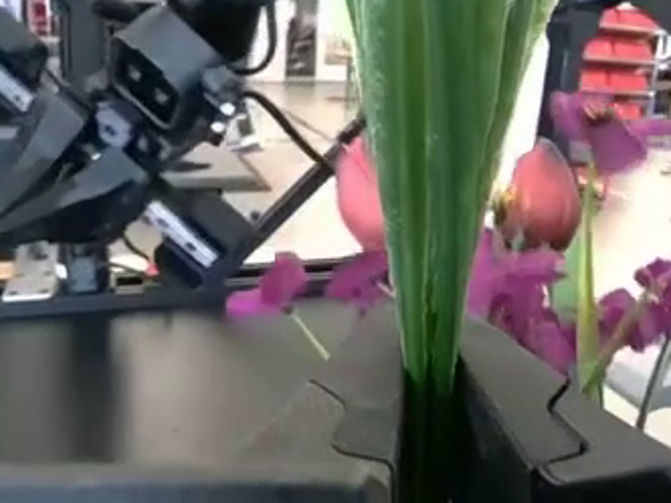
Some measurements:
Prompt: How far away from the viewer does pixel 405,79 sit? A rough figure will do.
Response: ~0.08 m.

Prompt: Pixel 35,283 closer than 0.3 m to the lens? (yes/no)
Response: No.

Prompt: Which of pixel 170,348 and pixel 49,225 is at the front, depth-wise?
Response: Pixel 49,225.

